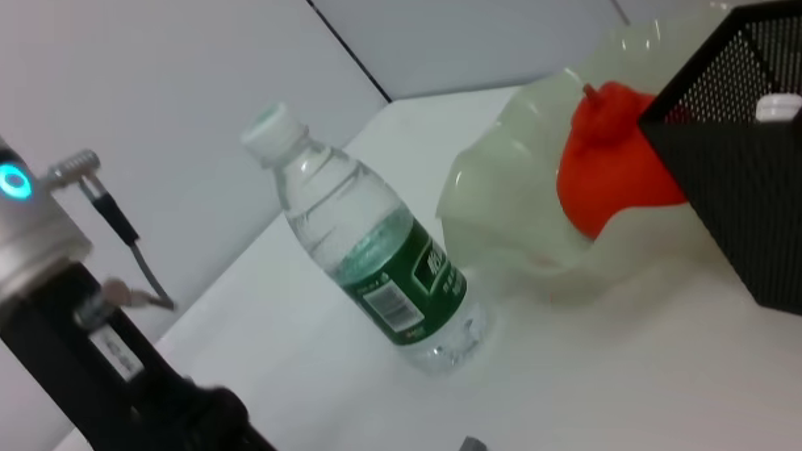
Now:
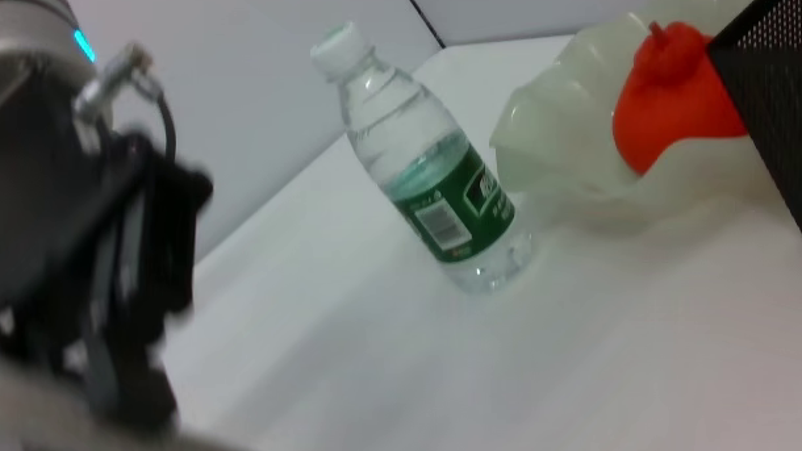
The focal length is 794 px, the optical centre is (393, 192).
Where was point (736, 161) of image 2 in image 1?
[681, 226]
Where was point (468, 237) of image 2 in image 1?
[420, 317]
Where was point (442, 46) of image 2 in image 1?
[388, 100]
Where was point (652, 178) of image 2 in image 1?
[601, 247]
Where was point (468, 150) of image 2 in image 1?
[413, 227]
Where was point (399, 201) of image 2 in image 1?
[346, 286]
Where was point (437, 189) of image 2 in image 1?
[383, 272]
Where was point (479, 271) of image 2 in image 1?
[436, 350]
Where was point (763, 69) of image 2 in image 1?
[696, 143]
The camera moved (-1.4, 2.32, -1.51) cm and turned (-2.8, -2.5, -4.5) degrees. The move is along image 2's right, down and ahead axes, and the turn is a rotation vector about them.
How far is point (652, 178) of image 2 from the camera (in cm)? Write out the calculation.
Match in image 1: (601, 247)
Lens distortion: small
Without the rotation = (601, 247) rotated by (2.8, 2.5, 4.5) degrees = (634, 226)
Shift in y = 226 − 178 = 48 px
Pixels from centre = 226 − 192 = 34 px
Depth = (focal length × move down − pixels from centre × move ahead) / shift = (794 × 2.32 − 34 × (-1.51)) / 48 = (1842.08 − (-51.34)) / 48 = 1893.42 / 48 = 39.4 cm
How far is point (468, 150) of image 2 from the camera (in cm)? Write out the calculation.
Match in image 1: (413, 227)
Lens distortion: small
Without the rotation = (413, 227) rotated by (2.8, 2.5, 4.5) degrees = (446, 191)
Shift in y = 191 − 150 = 41 px
Pixels from centre = 191 − 192 = -1 px
Depth = (focal length × move down − pixels from centre × move ahead) / shift = (794 × 2.32 − (-1) × (-1.51)) / 41 = (1842.08 − 1.51) / 41 = 1840.57 / 41 = 44.9 cm
